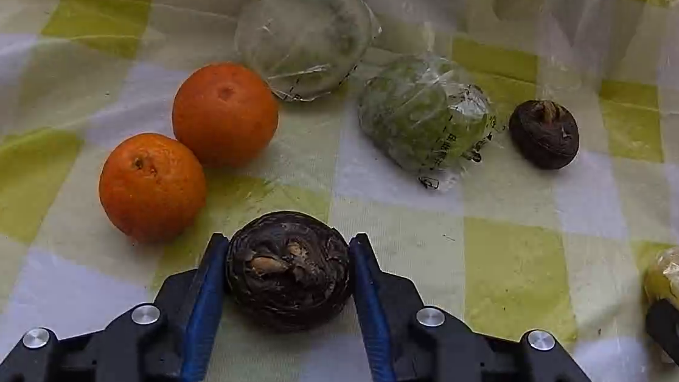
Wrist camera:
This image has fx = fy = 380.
Operator: How wide is the dark brown round fruit at (288, 277) from the gripper's point of view?
(A) 25 mm
(B) 18 mm
(C) 36 mm
Robot: C
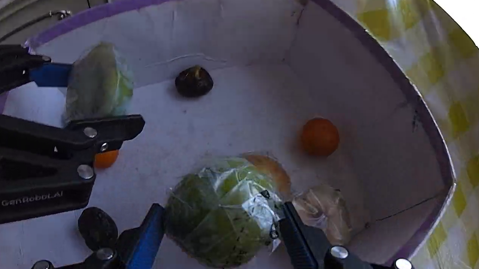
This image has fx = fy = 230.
Operator: How wide is the dark fruit at (193, 82) from the gripper's point of view?
(A) 73 mm
(B) 40 mm
Robot: B
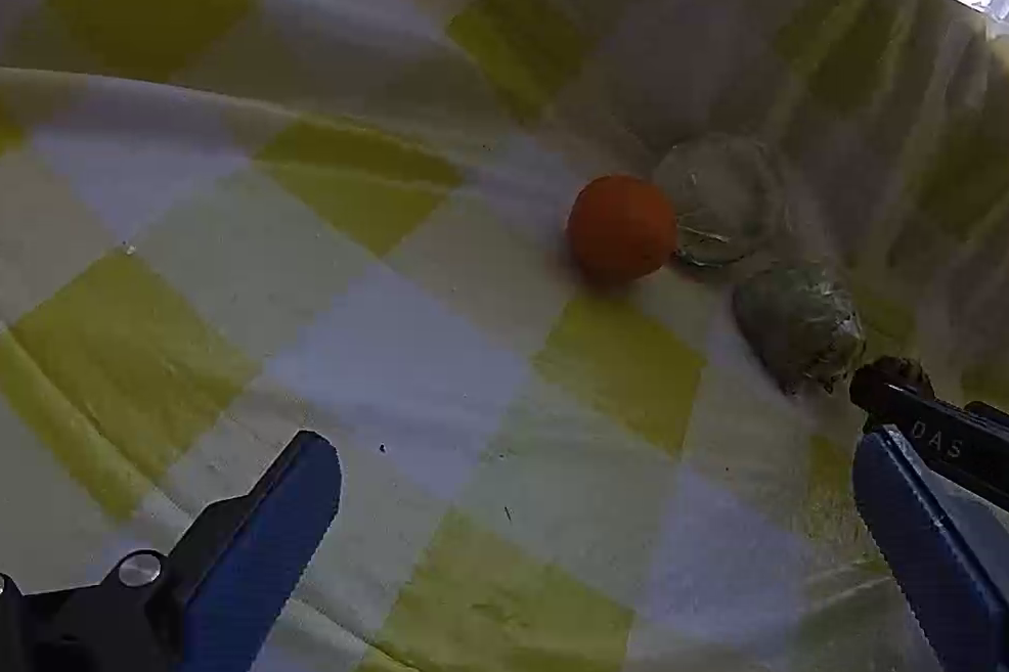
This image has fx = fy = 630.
Operator: How wide is the orange from the gripper's point of view?
(A) 18 mm
(B) 85 mm
(C) 39 mm
(D) 8 mm
Robot: C
